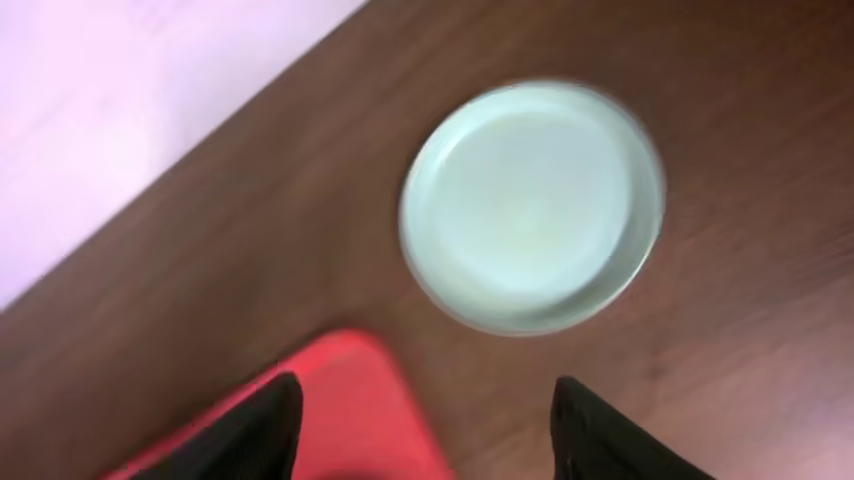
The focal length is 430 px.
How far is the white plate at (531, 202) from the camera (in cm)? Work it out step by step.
Real size ≈ 19.2 cm
Edge pixels: (463, 320), (598, 95)
Size in pixels = √((598 - 463)² + (320 - 95)²) = 262 px
Depth = focal length × real size / size in pixels = 430 × 19.2 / 262 = 31.5 cm
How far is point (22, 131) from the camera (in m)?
0.389
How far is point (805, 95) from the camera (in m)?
0.287
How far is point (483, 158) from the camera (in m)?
0.349
